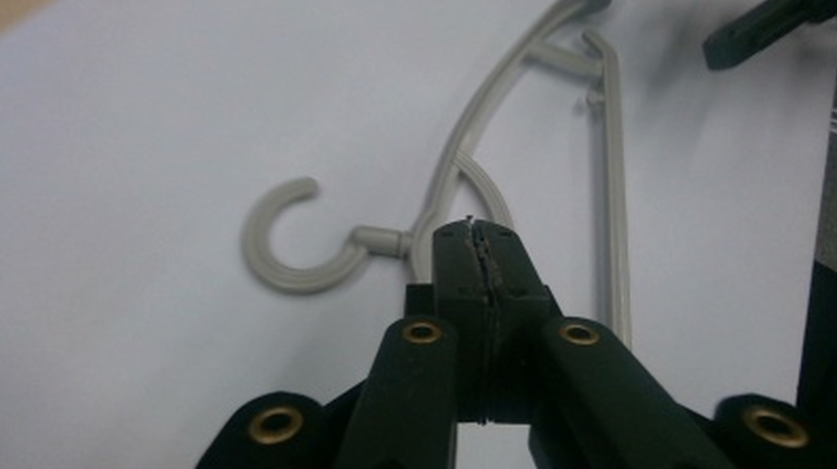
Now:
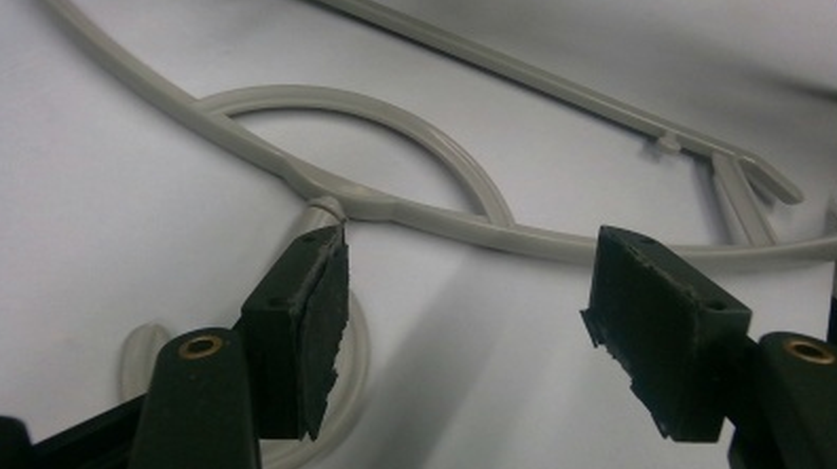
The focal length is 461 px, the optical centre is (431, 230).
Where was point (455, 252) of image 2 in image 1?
hidden
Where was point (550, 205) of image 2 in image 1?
[567, 273]
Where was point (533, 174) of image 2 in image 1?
[551, 247]
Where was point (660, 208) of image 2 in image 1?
[657, 257]
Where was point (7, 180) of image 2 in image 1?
[186, 325]
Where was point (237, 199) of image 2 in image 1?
[337, 311]
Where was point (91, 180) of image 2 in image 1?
[237, 314]
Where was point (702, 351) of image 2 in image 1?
on the gripper
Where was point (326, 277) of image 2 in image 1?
on the gripper
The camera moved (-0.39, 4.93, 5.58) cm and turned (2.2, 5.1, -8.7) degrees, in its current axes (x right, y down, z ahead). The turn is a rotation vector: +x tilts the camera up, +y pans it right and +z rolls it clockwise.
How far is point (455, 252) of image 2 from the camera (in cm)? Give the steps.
In image 1: hidden, so can't triangulate
Estimated depth ≈ 16.4 cm
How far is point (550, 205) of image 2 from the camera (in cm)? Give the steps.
In image 1: (567, 273)
Lens distortion: small
Without the rotation = (567, 273) rotated by (-2.2, -5.1, 8.7) degrees = (515, 306)
Shift in y = 306 - 205 = 101 px
Pixels from centre = 306 - 230 = 76 px
Depth = (focal length × move down - pixels from centre × move ahead) / shift = (461 × 4.93 - 76 × 5.58) / 101 = (2272.73 - 424.08) / 101 = 1848.65 / 101 = 18.3 cm
